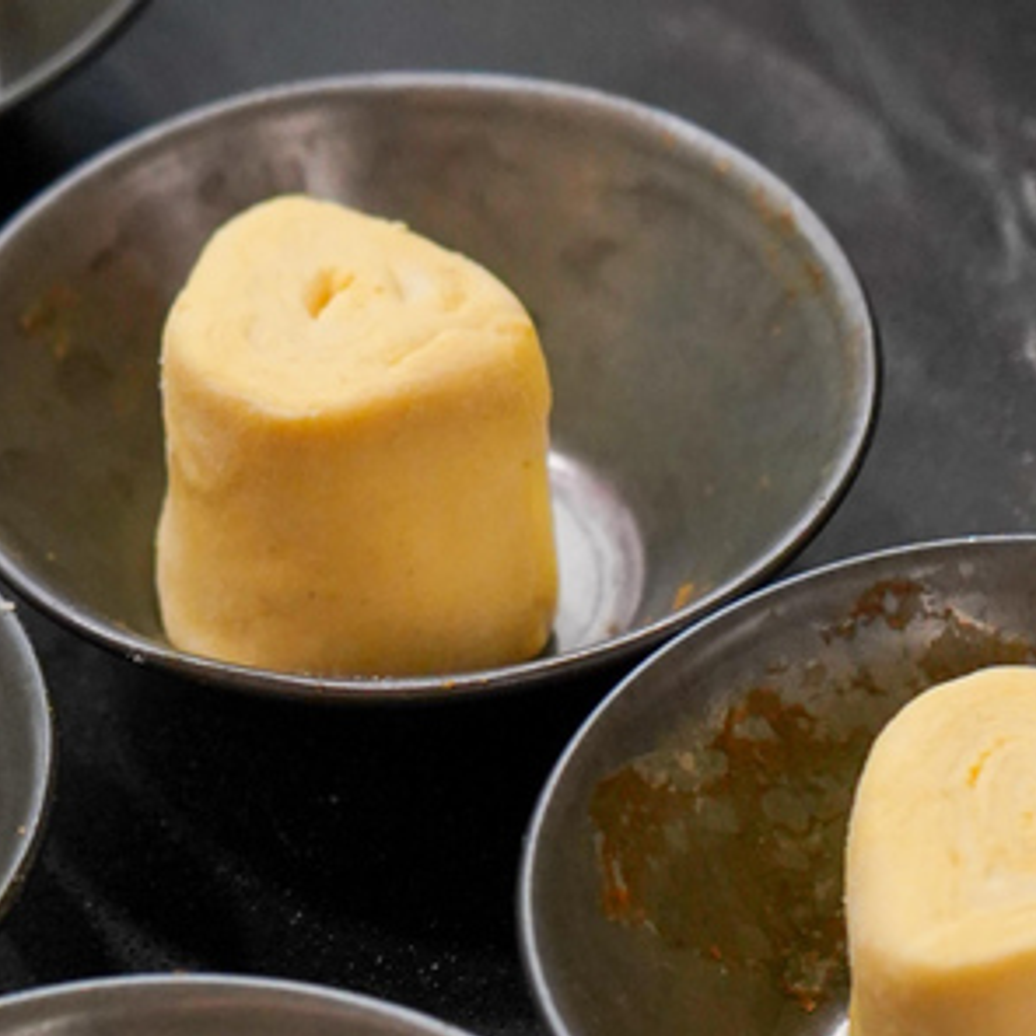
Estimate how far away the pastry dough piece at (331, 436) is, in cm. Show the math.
Edge pixels: (343, 204), (343, 680)
Physical span ~ 3.6 cm
Span in pixels = 680 - 204 = 476 px
Focal length ~ 6410 px
Distance = focal length * physical span / span in pixels = 6410 * 3.6 / 476 = 48.5 cm
